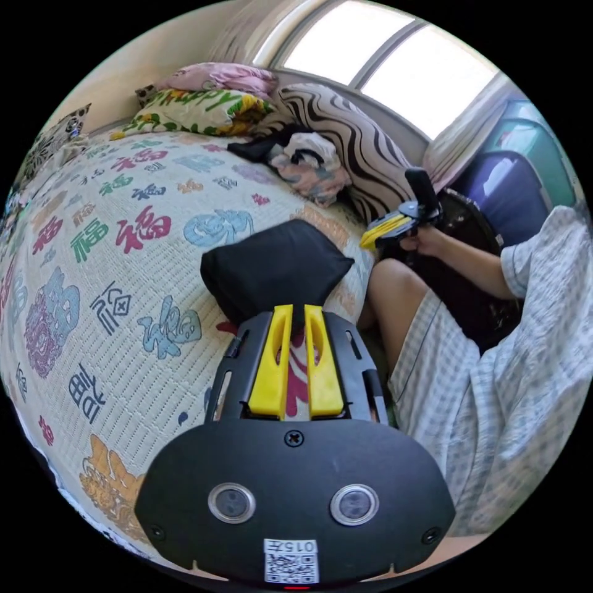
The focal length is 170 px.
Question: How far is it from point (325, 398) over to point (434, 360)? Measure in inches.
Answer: ~16.2 in

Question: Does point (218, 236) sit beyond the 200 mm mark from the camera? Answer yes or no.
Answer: Yes

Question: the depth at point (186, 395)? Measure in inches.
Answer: ~8.3 in

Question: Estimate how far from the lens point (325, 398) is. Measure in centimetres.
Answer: ~6.5 cm

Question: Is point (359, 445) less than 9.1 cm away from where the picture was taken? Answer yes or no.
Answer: Yes

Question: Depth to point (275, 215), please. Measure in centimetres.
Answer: ~48.4 cm

